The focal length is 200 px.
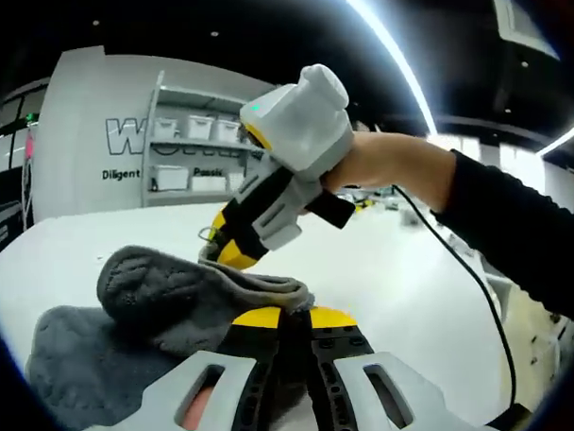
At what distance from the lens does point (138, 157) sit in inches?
79.78

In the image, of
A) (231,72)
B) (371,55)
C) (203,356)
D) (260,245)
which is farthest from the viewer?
(231,72)

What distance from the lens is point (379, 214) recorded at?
44.21 inches

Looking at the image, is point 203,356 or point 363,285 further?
point 363,285

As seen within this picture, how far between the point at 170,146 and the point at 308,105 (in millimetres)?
2817

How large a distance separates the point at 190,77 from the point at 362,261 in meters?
3.209

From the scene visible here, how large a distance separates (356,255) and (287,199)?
1.138 feet

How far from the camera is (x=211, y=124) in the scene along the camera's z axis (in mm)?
1999

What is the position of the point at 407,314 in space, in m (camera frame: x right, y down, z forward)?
(0.176, 0.145, 0.228)

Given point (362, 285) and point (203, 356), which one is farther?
point (362, 285)

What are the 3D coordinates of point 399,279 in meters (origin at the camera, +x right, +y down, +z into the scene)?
(0.224, 0.127, 0.338)

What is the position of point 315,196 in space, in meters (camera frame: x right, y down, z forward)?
(0.026, -0.018, 0.180)

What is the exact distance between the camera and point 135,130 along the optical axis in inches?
74.82

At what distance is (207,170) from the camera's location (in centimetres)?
276.0

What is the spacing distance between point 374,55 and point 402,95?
153.3 centimetres

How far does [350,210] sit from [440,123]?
20.554ft

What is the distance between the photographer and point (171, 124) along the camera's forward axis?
6.035 ft

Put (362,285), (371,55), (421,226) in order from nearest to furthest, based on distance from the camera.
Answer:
(362,285) → (421,226) → (371,55)

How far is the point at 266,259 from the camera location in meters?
0.412

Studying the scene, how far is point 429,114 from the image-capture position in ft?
10.233

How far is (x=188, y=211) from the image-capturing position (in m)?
0.814

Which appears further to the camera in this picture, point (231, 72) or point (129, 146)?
point (231, 72)

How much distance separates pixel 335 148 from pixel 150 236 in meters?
0.522
